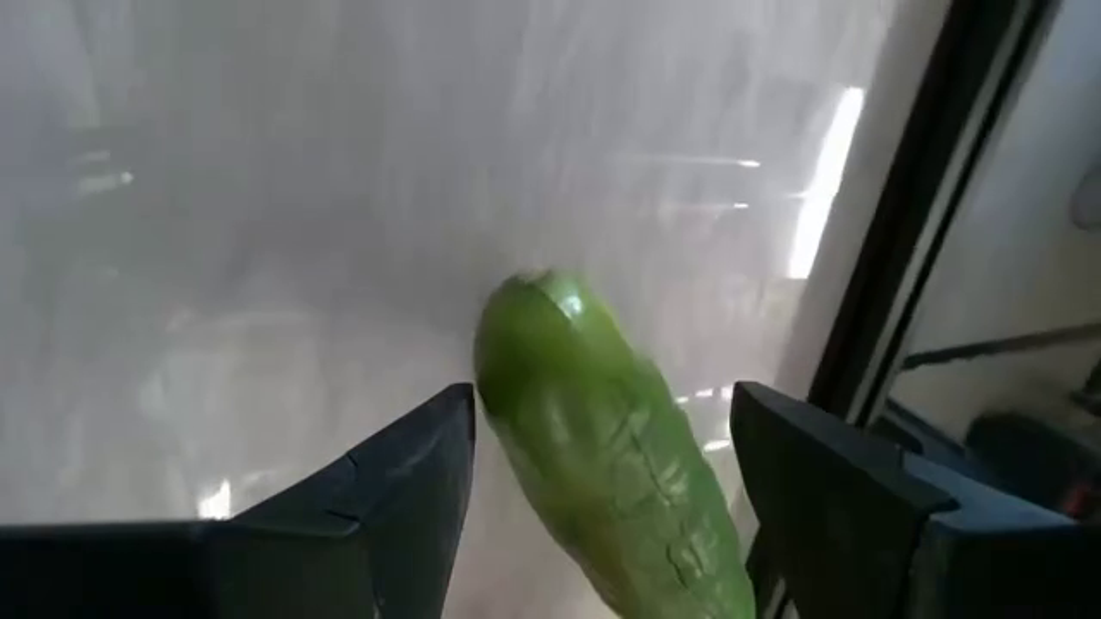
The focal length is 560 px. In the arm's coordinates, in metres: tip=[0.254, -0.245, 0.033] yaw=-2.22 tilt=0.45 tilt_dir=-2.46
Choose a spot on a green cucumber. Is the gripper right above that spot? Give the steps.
Green cucumber: at (606, 463)
Where the gripper would land: (607, 399)
Gap right in the picture ≈ -0.002 m
Gap up in the picture ≈ -0.012 m
Picture right, in the arm's axes = (cos(yaw), sin(yaw)) = (cos(-2.22), sin(-2.22)) = (-0.605, -0.797)
Picture up, in the arm's axes = (-sin(yaw), cos(yaw)) = (0.797, -0.605)
Move = gap right × picture right + gap up × picture up = -0.002 × (-0.605, -0.797) + (-0.012) × (0.797, -0.605) = (-0.008, 0.009) m
New position = tip + move = (0.254, -0.245) + (-0.008, 0.009) = (0.246, -0.236) m
Length of the move = √((-0.008)² + 0.009²) = 0.012 m
Lined up (within 0.02 m)? 0.012 < 0.02, so yes
